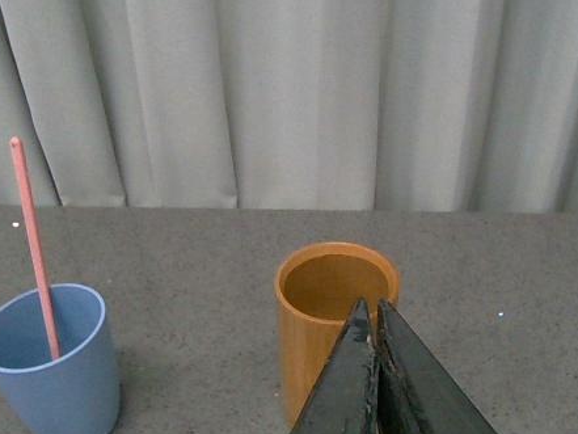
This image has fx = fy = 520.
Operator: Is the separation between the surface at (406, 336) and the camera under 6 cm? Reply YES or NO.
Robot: NO
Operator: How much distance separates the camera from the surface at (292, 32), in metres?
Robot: 0.538
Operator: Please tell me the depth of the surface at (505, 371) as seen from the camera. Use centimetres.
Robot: 43.1
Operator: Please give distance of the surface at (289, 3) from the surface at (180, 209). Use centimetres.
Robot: 27.9
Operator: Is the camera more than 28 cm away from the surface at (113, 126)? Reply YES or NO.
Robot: YES
